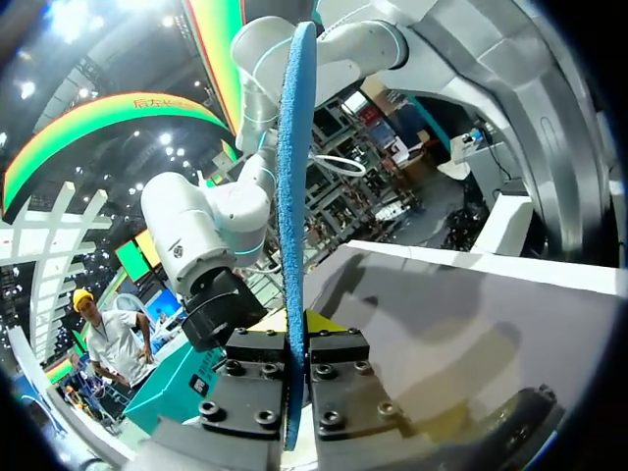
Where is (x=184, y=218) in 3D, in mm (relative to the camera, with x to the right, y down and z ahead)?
(-154, -21, 229)

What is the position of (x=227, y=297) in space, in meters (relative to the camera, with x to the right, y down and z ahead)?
(-0.070, 0.056, 0.168)

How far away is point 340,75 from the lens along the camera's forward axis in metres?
0.249

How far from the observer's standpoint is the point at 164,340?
418.0cm

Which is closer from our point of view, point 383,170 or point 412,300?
point 412,300

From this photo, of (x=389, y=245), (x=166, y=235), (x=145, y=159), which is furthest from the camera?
(x=145, y=159)

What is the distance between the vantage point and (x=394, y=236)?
2436mm

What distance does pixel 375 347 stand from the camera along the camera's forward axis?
0.288m

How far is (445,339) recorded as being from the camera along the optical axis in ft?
0.668

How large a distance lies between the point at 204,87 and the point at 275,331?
5.733 metres

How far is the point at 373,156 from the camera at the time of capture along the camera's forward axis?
2427 millimetres

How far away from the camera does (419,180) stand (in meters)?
3.212

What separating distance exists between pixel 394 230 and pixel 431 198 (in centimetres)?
72.1

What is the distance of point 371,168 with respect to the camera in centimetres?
250.8

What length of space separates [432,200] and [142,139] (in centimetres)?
597.1

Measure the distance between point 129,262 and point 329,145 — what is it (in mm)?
7091

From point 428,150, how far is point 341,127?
6.239 ft

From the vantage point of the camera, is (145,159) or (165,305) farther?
(165,305)

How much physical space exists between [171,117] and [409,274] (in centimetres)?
539.3

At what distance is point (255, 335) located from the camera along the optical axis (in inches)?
3.24

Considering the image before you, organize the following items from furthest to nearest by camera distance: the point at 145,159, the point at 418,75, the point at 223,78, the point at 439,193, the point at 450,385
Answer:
the point at 145,159, the point at 223,78, the point at 439,193, the point at 418,75, the point at 450,385

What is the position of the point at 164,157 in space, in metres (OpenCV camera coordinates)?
(-3.913, -2.125, 4.436)
